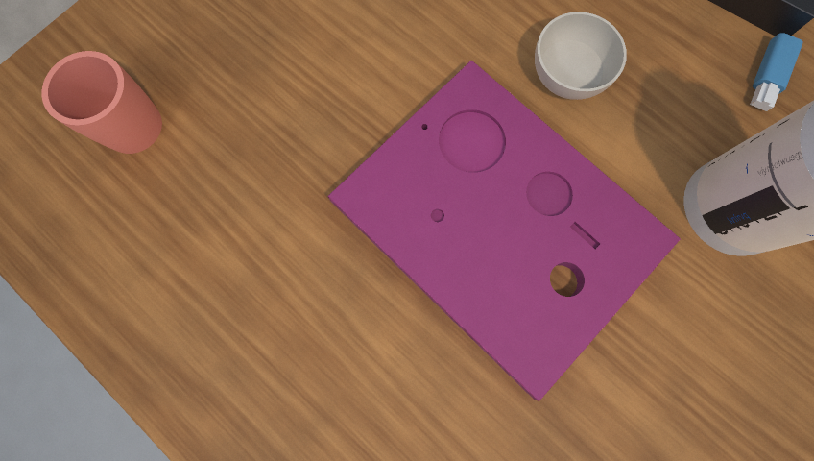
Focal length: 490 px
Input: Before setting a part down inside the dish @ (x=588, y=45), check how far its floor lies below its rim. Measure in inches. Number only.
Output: 0.8
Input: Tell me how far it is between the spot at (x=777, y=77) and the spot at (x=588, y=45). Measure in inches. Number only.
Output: 4.9
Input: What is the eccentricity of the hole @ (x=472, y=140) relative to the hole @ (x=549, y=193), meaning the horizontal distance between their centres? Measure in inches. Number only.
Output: 2.3
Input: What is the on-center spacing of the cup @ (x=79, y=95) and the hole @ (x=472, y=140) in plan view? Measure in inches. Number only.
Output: 9.0
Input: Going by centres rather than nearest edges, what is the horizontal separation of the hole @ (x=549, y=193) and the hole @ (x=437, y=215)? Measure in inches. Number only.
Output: 2.8
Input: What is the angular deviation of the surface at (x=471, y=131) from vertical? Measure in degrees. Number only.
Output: 90
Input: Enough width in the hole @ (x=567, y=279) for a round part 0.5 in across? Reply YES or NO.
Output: YES.
